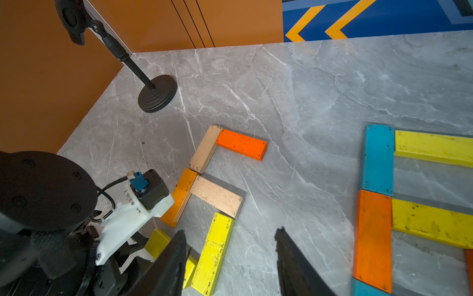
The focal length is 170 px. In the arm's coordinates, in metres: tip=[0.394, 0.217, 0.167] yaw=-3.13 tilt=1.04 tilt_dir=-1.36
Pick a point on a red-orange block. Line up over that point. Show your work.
Red-orange block: pixel (242, 144)
Spot straight below the gripper: (269, 246)
Error right in the picture: about -0.028 m
Error up in the picture: about 0.141 m
Picture right, in the arm's axes = (cos(yaw), sin(yaw)) = (cos(-3.13), sin(-3.13)) = (-1.000, -0.012)
Picture up, in the arm's axes = (-sin(yaw), cos(yaw)) = (0.012, -1.000)
Move = error right * picture right + error up * picture up = -0.028 * (-1.000, -0.012) + 0.141 * (0.012, -1.000) = (0.030, -0.141) m
New position = tip + move = (0.394, 0.217) + (0.030, -0.141) = (0.424, 0.076) m
Distance to move = sqrt(0.030^2 + (-0.141)^2) = 0.144 m
Lined up before the move (within 0.02 m)? 0.144 >= 0.02, so no
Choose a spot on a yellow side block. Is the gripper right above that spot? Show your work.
Yellow side block: pixel (213, 252)
Spot straight below the gripper: (269, 246)
Error right in the picture: about -0.073 m
Error up in the picture: about -0.006 m
Picture right, in the arm's axes = (cos(yaw), sin(yaw)) = (cos(-3.13), sin(-3.13)) = (-1.000, -0.012)
Picture up, in the arm's axes = (-sin(yaw), cos(yaw)) = (0.012, -1.000)
Move = error right * picture right + error up * picture up = -0.073 * (-1.000, -0.012) + (-0.006) * (0.012, -1.000) = (0.073, 0.007) m
New position = tip + move = (0.394, 0.217) + (0.073, 0.007) = (0.467, 0.224) m
Distance to move = sqrt(0.073^2 + 0.007^2) = 0.073 m
Lined up (within 0.02 m)? 0.073 >= 0.02, so no
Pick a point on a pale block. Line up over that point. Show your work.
Pale block: pixel (204, 150)
Spot straight below the gripper: (269, 246)
Error right in the picture: about -0.098 m
Error up in the picture: about 0.143 m
Picture right, in the arm's axes = (cos(yaw), sin(yaw)) = (cos(-3.13), sin(-3.13)) = (-1.000, -0.012)
Picture up, in the arm's axes = (-sin(yaw), cos(yaw)) = (0.012, -1.000)
Move = error right * picture right + error up * picture up = -0.098 * (-1.000, -0.012) + 0.143 * (0.012, -1.000) = (0.100, -0.142) m
New position = tip + move = (0.394, 0.217) + (0.100, -0.142) = (0.494, 0.075) m
Distance to move = sqrt(0.100^2 + (-0.142)^2) = 0.174 m
Lined up before the move (within 0.02 m)? 0.174 >= 0.02, so no
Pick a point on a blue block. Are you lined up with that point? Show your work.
Blue block: pixel (377, 159)
Spot straight below the gripper: (269, 246)
Error right in the picture: about 0.149 m
Error up in the picture: about 0.089 m
Picture right, in the arm's axes = (cos(yaw), sin(yaw)) = (cos(-3.13), sin(-3.13)) = (-1.000, -0.012)
Picture up, in the arm's axes = (-sin(yaw), cos(yaw)) = (0.012, -1.000)
Move = error right * picture right + error up * picture up = 0.149 * (-1.000, -0.012) + 0.089 * (0.012, -1.000) = (-0.148, -0.091) m
New position = tip + move = (0.394, 0.217) + (-0.148, -0.091) = (0.246, 0.126) m
Distance to move = sqrt((-0.148)^2 + (-0.091)^2) = 0.174 m
Lined up (within 0.02 m)? 0.174 >= 0.02, so no
